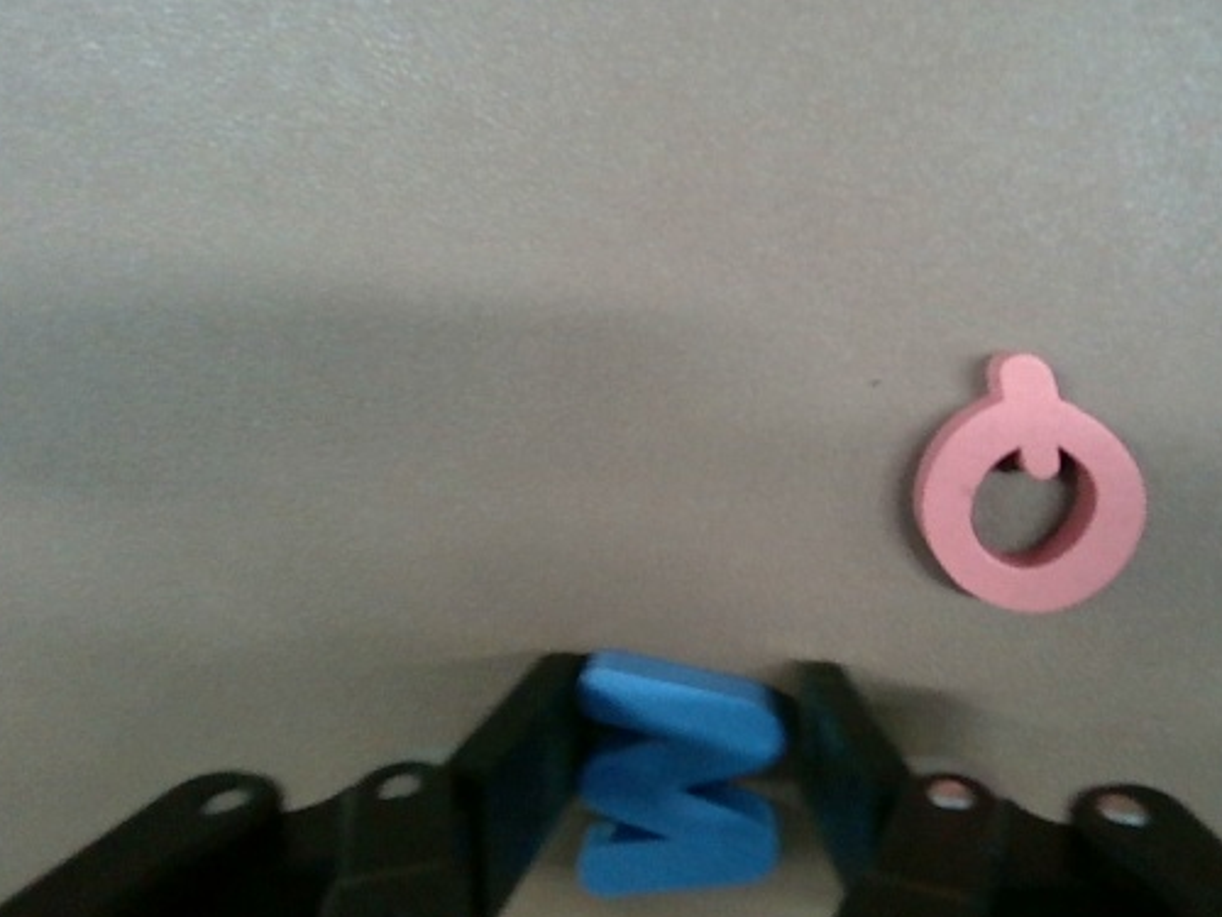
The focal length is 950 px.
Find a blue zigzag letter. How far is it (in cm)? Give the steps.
Location: (680, 805)
Edges: (681, 666), (681, 888)
Apparent size = 888 − 666 = 222 px
Actual size ≈ 3.5 cm
Depth = focal length × actual size ÷ apparent size = 950 × 3.5 ÷ 222 = 15.0 cm
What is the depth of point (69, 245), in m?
0.145
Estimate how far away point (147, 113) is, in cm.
14.2
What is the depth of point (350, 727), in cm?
15.3
